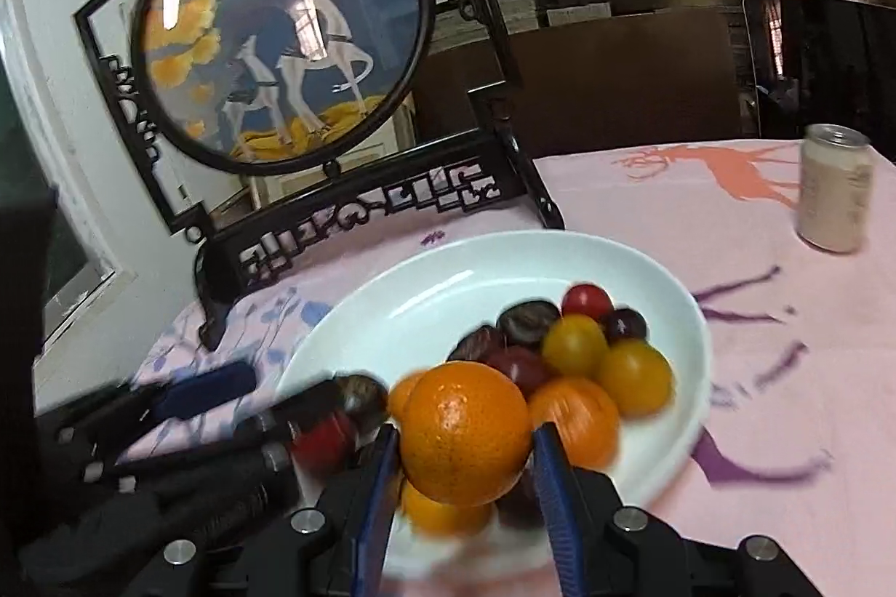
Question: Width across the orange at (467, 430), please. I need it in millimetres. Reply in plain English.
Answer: 35 mm

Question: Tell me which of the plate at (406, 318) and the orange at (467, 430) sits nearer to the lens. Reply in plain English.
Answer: Looks like the orange.

